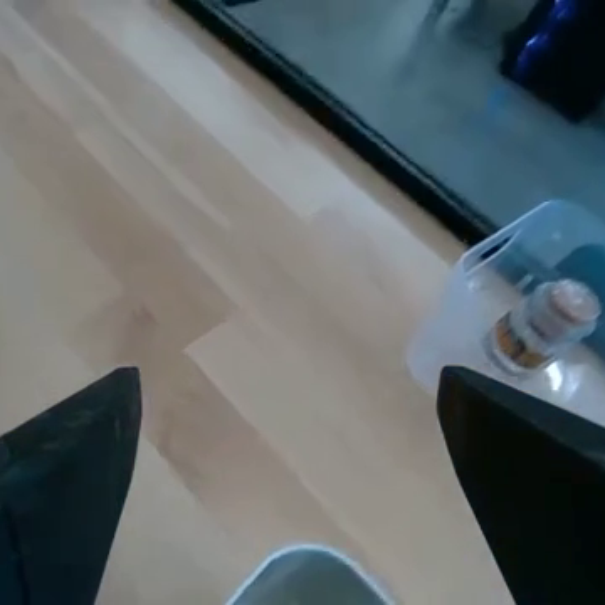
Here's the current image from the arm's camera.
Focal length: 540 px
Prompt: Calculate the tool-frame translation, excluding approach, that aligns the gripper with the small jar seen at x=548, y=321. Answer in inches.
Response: Right 6.7 inches and down 2.7 inches.

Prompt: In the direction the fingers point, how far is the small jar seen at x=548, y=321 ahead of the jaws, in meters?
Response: 0.203 meters.

